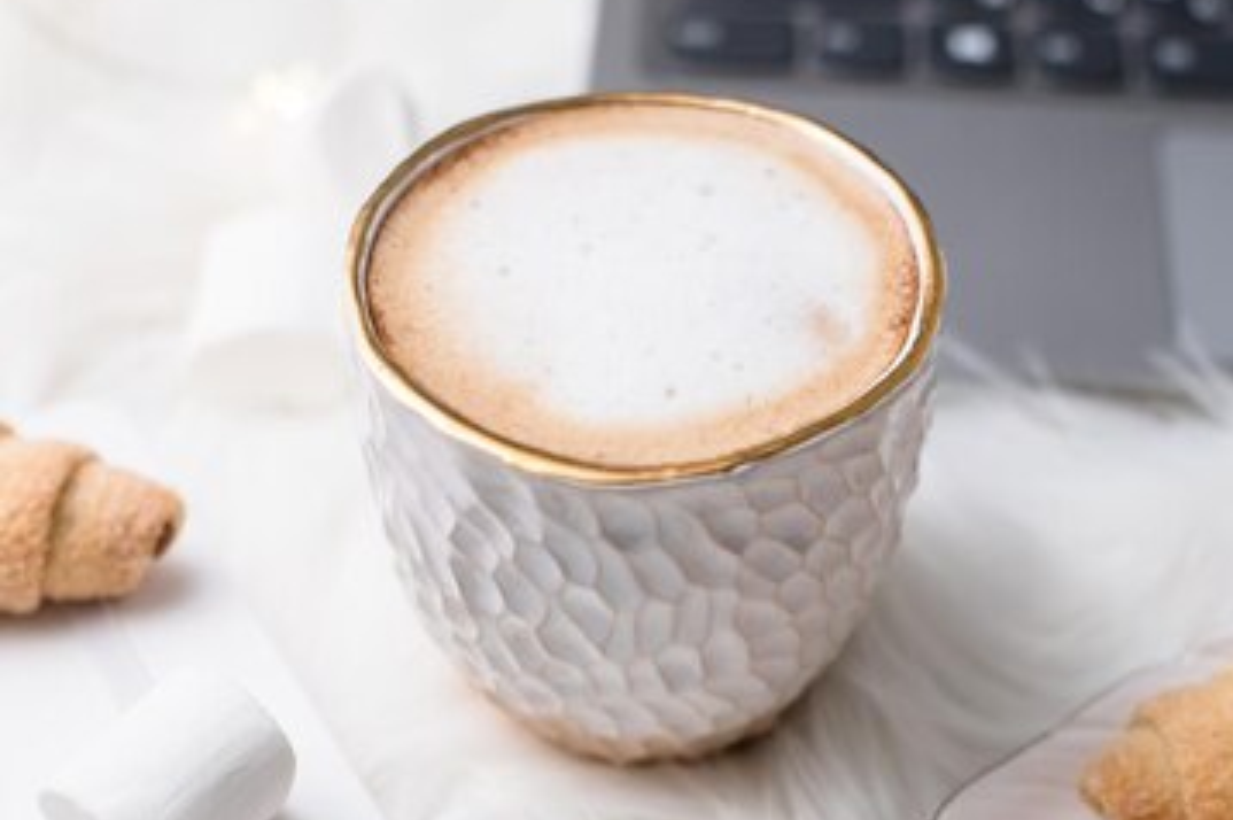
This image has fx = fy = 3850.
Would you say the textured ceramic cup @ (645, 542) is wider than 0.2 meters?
nope
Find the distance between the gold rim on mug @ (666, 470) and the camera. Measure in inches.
roughly 20.6 inches
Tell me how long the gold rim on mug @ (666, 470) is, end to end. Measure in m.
roughly 0.082 meters
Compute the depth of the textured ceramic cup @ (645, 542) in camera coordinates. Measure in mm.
roughly 533 millimeters
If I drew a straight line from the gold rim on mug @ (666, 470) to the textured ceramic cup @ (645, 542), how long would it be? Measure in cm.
roughly 1.3 centimeters
